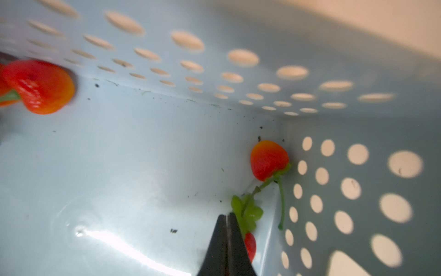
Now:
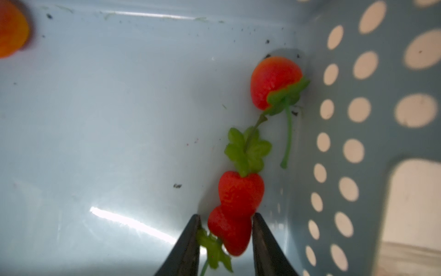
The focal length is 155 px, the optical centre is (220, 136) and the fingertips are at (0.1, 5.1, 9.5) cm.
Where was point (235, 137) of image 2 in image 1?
[236, 204]
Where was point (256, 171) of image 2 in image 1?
[249, 231]
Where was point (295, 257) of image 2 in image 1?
out of view
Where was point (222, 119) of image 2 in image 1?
[221, 179]
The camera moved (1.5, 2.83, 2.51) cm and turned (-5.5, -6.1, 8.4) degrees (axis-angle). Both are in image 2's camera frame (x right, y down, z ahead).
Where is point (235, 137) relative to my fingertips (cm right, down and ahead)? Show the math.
Match in image 1: (236, 204)
Lens distortion: small, but non-square pixels can throw off triangulation
Estimated depth ≈ 9.1 cm
Right of the camera = (x − centre x) × depth ÷ focal length = (235 − 220) × 9.1 ÷ 155 = 0.9 cm
Down from the camera = (y − centre y) × depth ÷ focal length = (137 − 136) × 9.1 ÷ 155 = 0.1 cm
Offset = (right, down, depth) − fingertips = (0.9, 0.1, 9.1) − (0.1, 5.1, 9.5) = (0.8, -5.0, -0.4) cm
Between the fingers? no
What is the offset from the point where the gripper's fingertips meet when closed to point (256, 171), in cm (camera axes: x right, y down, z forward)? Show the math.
Match in image 1: (249, 231)
Lens distortion: small, but non-square pixels can throw off triangulation
Estimated depth ≈ 9.1 cm
Right of the camera ≈ 2.1 cm
Down from the camera ≈ 1.9 cm
Offset = (right, down, depth) − fingertips = (2.1, 1.9, 9.1) − (0.1, 5.1, 9.5) = (2.0, -3.2, -0.4) cm
Between the fingers? no
